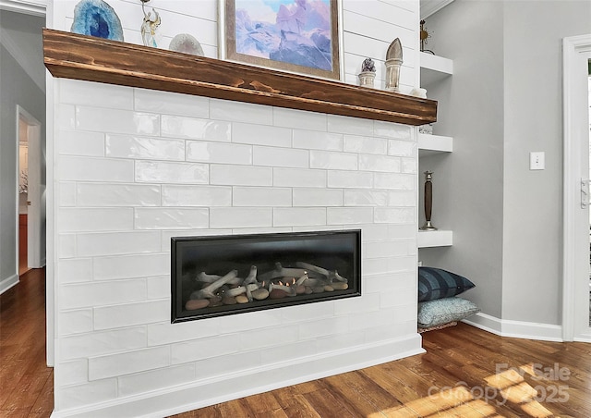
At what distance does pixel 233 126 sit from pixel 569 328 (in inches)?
95.7

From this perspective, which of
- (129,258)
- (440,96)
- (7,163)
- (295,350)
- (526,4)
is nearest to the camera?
(129,258)

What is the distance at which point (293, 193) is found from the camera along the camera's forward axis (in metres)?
1.75

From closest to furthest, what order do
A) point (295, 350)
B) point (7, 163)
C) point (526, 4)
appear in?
point (295, 350) < point (526, 4) < point (7, 163)

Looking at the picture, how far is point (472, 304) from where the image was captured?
2.51 meters

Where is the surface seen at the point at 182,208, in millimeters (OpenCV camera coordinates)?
(-488, -2, 1507)

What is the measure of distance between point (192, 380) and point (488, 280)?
82.7 inches

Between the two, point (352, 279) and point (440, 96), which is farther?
point (440, 96)

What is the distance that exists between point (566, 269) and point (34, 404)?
300 centimetres

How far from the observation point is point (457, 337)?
2.38 metres

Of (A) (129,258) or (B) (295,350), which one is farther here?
(B) (295,350)

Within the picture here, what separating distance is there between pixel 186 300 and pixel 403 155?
143 centimetres

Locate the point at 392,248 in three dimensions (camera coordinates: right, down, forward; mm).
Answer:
(573, 231, 2053)

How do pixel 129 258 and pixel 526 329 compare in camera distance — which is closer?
pixel 129 258

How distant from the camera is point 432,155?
3.00 m

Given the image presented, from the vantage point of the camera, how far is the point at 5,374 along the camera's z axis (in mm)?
1804

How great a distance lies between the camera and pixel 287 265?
5.86 feet

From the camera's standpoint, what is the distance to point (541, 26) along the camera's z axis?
2.30 m

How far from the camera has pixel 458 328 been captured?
254cm

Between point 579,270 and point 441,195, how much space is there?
104 centimetres

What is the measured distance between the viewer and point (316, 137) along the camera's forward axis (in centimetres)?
181

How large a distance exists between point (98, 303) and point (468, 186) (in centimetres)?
253

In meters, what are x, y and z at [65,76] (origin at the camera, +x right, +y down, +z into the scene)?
(-0.86, -0.49, 1.30)
